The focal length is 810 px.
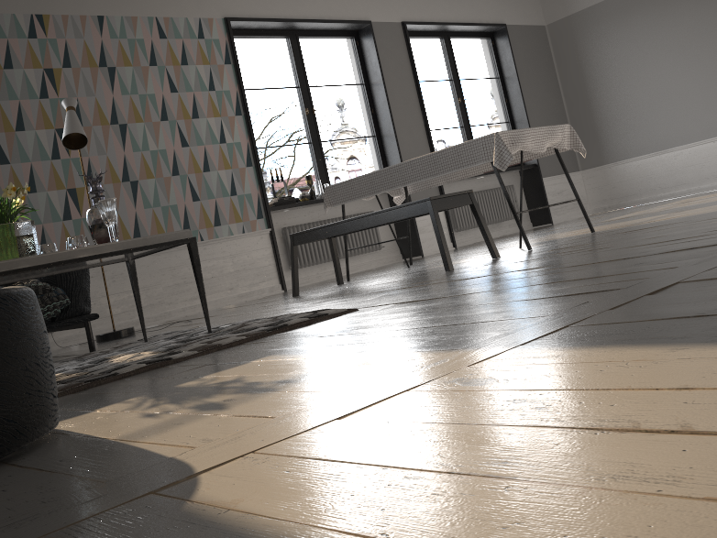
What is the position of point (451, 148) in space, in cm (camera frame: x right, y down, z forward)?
(63, -81, 541)

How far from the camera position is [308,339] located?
2.70 meters

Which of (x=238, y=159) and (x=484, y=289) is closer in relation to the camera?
(x=484, y=289)

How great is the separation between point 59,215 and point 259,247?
5.87 ft

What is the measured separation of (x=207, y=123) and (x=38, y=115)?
4.82 feet

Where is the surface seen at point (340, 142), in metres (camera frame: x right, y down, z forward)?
(-1.07, -7.55, 48.02)

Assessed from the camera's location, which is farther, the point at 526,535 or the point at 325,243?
the point at 325,243

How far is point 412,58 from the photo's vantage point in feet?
29.2

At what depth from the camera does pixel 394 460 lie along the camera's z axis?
1.01 metres

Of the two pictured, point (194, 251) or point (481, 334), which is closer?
point (481, 334)

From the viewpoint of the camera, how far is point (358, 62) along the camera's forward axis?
8.72 m

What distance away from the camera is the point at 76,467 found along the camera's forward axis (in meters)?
1.43

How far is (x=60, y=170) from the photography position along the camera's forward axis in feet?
21.0

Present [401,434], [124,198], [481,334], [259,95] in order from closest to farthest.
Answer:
[401,434] → [481,334] → [124,198] → [259,95]

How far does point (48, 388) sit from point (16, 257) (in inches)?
76.7

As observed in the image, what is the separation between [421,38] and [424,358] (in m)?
8.21

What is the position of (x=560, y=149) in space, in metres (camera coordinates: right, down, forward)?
(1.44, -0.85, 5.70)

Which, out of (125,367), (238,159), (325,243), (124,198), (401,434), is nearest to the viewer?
(401,434)

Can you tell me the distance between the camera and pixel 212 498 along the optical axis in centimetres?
104

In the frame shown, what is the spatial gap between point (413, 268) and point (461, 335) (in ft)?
14.6

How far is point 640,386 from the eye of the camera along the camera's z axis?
108 centimetres

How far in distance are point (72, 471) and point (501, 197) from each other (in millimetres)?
8949

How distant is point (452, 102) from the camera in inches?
2145
